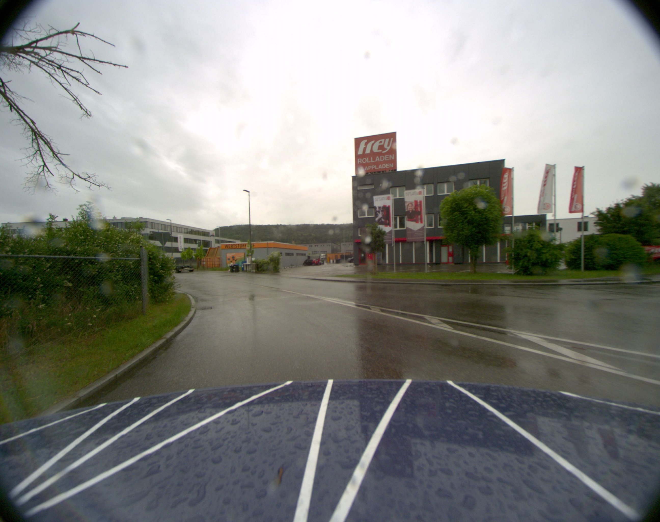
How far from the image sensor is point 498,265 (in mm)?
25849

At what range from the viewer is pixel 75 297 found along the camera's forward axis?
16.2ft

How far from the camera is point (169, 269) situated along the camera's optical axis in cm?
931

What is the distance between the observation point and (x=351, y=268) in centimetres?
2743

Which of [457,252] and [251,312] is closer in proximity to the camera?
[251,312]

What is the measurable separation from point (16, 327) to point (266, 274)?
2204cm

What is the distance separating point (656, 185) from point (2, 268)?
61618mm

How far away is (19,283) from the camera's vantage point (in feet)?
13.8

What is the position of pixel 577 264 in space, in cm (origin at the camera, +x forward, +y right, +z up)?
(1676, 1783, -5)

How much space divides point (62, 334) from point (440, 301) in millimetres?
9857

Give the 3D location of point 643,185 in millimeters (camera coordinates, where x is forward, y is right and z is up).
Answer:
(34564, 46498, 11626)

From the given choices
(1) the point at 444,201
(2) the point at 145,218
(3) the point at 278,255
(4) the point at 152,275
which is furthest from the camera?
(2) the point at 145,218

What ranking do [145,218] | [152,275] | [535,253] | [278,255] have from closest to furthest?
[152,275] → [535,253] → [278,255] → [145,218]

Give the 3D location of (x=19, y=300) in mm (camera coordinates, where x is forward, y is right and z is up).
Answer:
(4394, -5905, -694)

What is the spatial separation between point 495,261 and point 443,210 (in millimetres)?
15687

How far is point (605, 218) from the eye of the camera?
17.9 m

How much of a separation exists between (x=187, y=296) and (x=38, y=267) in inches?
292

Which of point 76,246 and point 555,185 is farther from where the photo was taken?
point 555,185

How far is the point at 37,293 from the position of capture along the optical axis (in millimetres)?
4631

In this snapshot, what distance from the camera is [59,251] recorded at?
5604 millimetres

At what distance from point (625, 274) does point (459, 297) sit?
14.6m

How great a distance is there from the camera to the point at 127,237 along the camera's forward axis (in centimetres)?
789

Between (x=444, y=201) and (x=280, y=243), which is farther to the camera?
(x=280, y=243)
